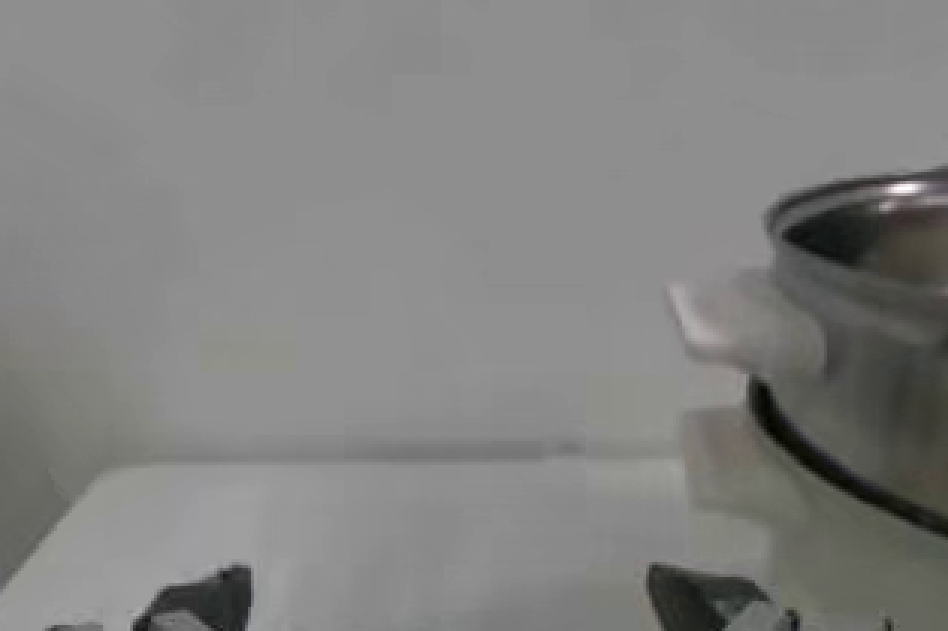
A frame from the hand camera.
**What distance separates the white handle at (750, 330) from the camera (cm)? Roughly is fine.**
34

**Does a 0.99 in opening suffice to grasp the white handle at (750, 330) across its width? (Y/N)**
N.

